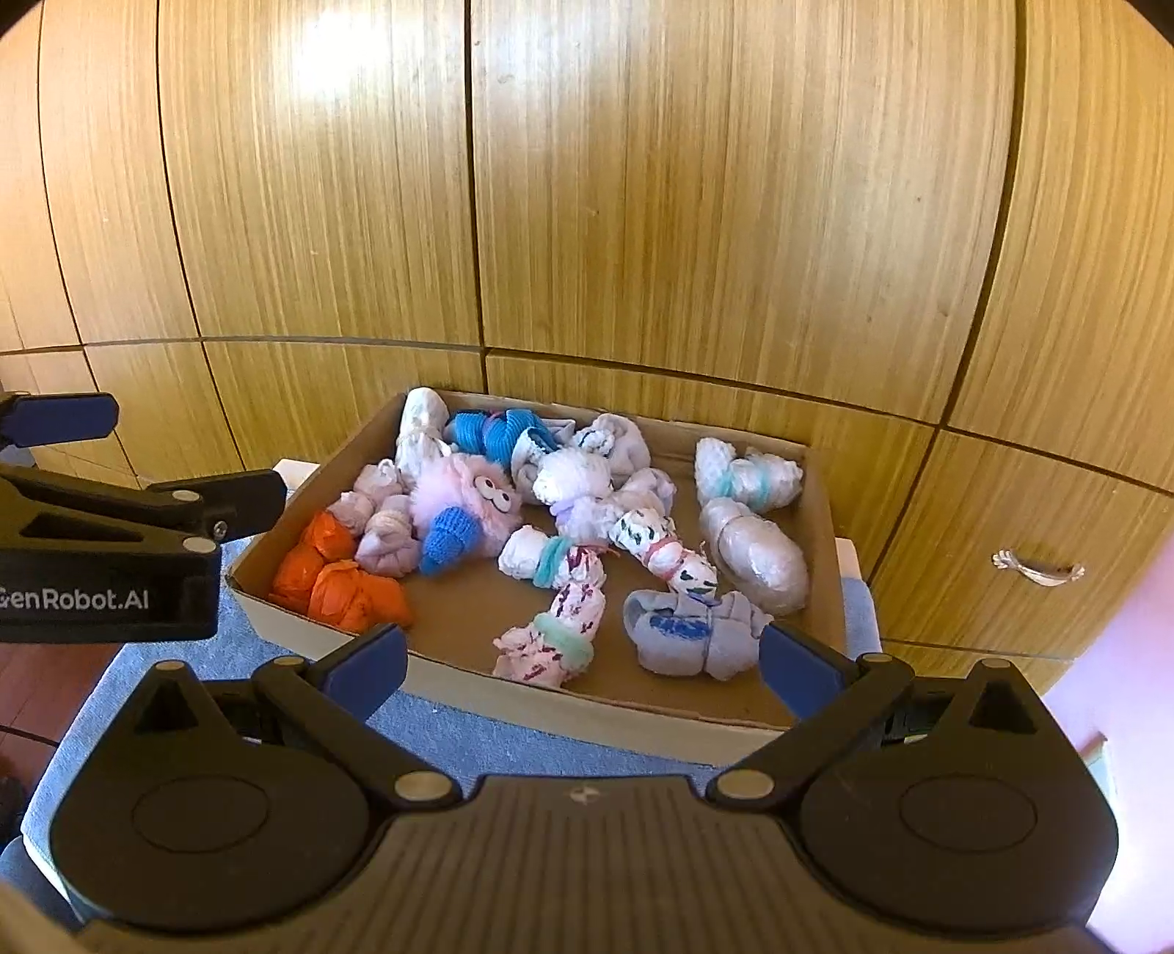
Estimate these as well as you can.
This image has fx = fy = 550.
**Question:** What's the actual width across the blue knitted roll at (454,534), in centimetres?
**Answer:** 2.4 cm

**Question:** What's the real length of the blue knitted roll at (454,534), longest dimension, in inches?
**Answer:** 1.3 in

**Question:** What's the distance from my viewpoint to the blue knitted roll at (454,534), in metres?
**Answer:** 0.272 m

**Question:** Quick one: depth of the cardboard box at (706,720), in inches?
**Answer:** 7.2 in

